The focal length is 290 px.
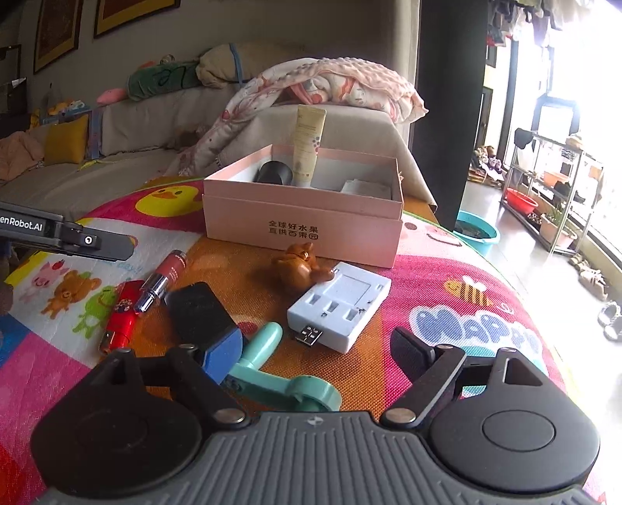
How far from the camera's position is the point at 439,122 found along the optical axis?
0.856 m

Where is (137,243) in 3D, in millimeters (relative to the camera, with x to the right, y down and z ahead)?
(-204, -22, 291)

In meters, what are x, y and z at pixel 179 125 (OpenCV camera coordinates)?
(-0.593, -0.598, 1.070)

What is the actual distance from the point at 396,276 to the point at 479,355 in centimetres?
11.0

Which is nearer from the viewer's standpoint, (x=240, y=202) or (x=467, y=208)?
(x=240, y=202)

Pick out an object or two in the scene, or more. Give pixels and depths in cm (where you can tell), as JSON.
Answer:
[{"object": "red lipstick", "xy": [165, 278], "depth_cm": 22.0}, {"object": "metal rack", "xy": [551, 194]}, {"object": "white USB charger", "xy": [338, 306], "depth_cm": 20.0}, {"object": "pink open box", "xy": [303, 229], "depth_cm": 27.4}, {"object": "cream tube", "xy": [307, 143], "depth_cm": 39.5}, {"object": "red lighter", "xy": [122, 318], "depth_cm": 18.2}]

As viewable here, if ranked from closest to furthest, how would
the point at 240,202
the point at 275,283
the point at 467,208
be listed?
the point at 275,283 → the point at 240,202 → the point at 467,208

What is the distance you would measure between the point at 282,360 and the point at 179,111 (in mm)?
1261

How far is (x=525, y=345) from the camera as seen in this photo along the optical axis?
19.6cm

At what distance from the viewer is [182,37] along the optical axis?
3.329 ft

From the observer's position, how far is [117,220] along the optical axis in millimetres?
333

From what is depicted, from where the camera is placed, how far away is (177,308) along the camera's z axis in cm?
20.3

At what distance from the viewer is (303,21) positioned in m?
0.954

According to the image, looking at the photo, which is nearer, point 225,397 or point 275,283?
point 225,397

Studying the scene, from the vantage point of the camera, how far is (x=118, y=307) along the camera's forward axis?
0.192 m

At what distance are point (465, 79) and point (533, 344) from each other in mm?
985

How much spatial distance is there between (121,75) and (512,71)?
12.810 feet

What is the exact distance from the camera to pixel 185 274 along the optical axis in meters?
0.252
